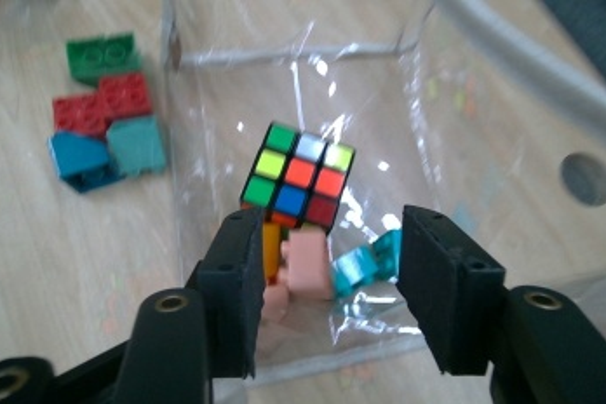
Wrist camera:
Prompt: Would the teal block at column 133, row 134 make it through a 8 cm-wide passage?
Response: yes

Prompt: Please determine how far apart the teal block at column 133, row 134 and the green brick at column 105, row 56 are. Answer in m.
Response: 0.073 m

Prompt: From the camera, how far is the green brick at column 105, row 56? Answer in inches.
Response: 10.7 in

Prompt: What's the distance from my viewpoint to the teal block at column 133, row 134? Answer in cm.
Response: 24.9 cm

